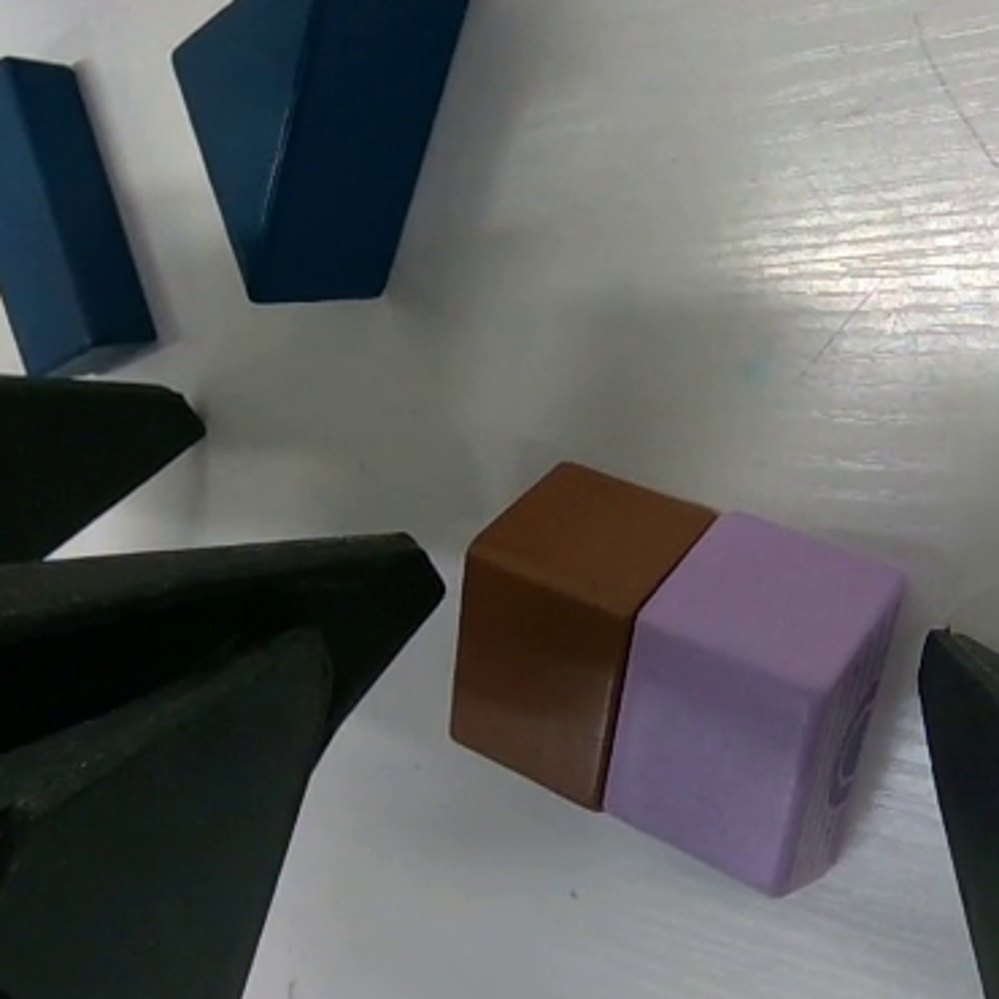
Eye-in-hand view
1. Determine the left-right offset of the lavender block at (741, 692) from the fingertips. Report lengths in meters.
0.017 meters to the right, roughly.
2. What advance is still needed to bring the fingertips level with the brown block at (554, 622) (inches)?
It's 0.2 inches.
